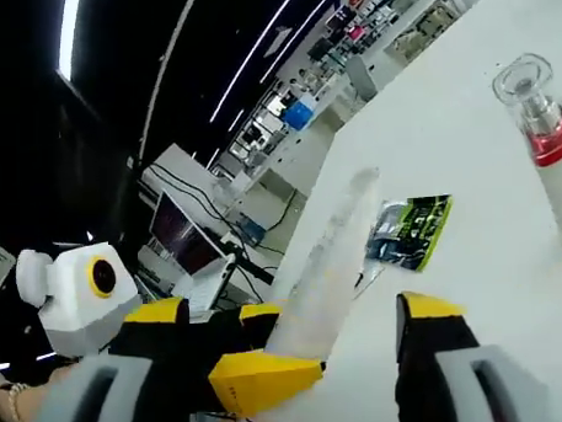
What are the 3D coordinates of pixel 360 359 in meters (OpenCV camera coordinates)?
(0.094, 0.183, 0.266)

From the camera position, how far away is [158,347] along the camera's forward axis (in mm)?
72

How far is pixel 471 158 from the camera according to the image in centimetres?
29.5

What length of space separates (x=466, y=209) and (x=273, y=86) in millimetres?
5497

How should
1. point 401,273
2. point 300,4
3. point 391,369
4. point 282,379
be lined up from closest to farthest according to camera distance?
point 282,379, point 391,369, point 401,273, point 300,4

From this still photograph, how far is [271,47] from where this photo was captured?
4657 millimetres

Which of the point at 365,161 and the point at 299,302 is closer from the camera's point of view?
the point at 299,302

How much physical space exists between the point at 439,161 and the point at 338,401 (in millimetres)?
386

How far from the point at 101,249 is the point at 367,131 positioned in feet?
2.730

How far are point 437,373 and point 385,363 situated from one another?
0.751 feet

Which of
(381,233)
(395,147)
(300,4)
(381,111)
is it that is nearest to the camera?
(381,233)

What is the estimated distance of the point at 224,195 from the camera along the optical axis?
165.49 inches

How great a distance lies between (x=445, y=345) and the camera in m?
0.063

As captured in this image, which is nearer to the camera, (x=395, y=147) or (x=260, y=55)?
(x=395, y=147)

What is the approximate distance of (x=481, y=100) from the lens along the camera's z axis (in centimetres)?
32.5

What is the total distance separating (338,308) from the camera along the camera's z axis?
0.110 meters

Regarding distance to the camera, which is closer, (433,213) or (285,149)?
(433,213)

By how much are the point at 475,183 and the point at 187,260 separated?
77.5 centimetres

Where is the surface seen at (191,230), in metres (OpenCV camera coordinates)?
(-0.229, 0.053, 0.635)

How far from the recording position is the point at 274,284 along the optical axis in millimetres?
660

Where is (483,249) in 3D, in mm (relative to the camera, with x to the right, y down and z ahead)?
(211, 46, 209)

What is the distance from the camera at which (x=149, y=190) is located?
73.5 centimetres

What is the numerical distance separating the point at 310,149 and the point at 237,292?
5.523ft
